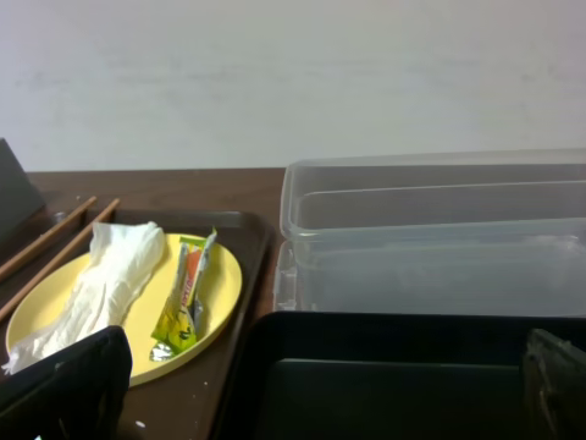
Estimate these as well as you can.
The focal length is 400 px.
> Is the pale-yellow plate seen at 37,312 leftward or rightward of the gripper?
left
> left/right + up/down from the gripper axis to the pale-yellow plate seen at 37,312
9.5 in left / 5.5 in down
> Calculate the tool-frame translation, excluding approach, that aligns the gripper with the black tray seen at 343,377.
0.6 in right / 5.9 in down
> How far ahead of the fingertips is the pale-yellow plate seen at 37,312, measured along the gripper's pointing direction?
7.8 in
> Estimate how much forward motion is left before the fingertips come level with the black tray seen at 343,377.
5.5 in
